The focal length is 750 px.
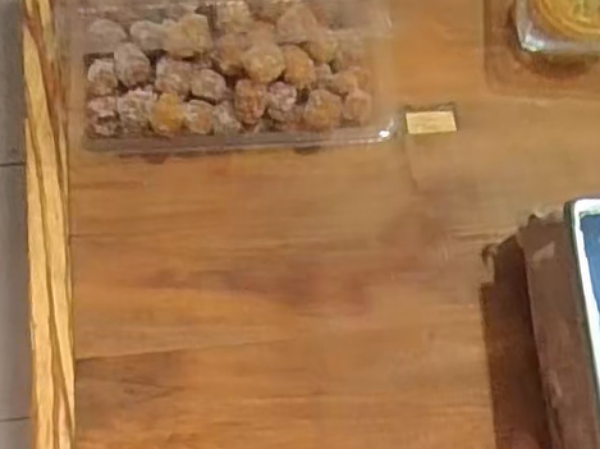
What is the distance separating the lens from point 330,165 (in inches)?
19.89

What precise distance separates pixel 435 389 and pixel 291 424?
0.306 feet

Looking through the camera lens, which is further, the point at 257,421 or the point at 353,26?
the point at 353,26

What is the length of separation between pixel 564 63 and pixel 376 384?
0.855 feet

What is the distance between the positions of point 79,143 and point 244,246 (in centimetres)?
13.3

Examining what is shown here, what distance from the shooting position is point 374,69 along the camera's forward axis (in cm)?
51.4

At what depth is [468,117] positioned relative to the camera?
0.522m

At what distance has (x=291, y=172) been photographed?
503 mm

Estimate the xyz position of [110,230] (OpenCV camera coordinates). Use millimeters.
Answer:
(-124, 4, 487)

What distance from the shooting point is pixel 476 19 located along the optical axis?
1.782 feet

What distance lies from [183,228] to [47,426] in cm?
15.0

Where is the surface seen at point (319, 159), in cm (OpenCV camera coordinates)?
(1.3, -4.4, 50.6)

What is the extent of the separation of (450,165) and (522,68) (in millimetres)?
90

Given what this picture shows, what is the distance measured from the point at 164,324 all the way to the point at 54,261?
8.4cm

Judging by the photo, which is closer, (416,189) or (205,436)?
(205,436)

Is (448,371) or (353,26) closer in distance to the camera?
(448,371)

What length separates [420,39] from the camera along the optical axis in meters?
0.534

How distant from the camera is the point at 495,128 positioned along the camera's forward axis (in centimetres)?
52.1

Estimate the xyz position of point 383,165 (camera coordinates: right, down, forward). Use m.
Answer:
(0.056, -0.039, 0.508)

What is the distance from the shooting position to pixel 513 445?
0.456 m

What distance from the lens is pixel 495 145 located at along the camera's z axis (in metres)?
0.518
